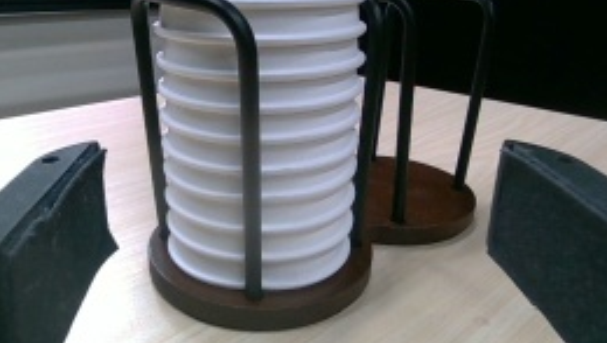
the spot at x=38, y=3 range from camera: 1112 millimeters.
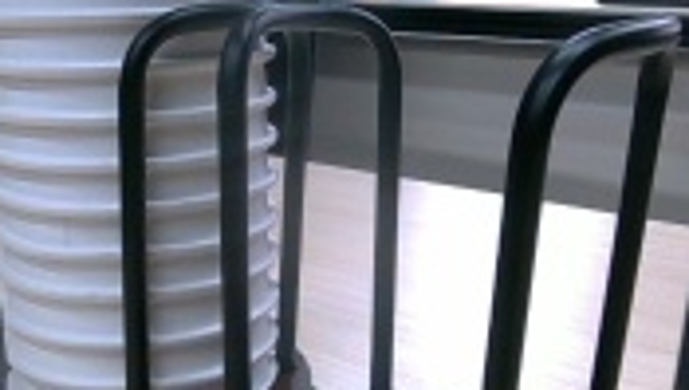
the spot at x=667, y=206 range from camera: 1531 millimeters.
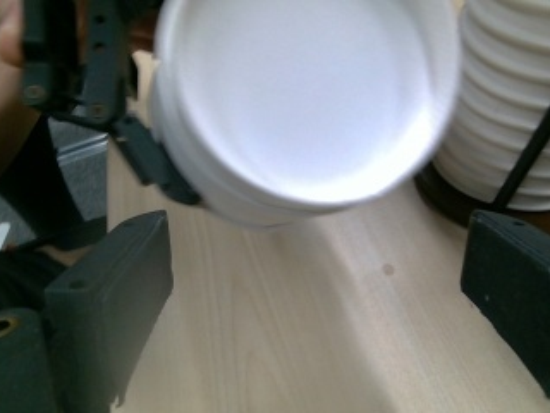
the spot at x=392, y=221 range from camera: 213 millimeters.
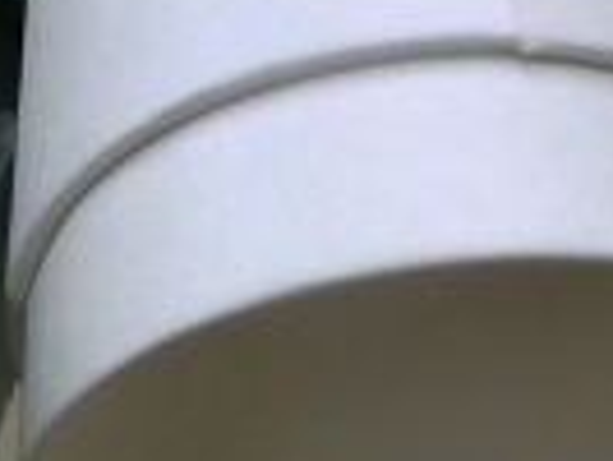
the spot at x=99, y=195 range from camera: 62 millimeters.
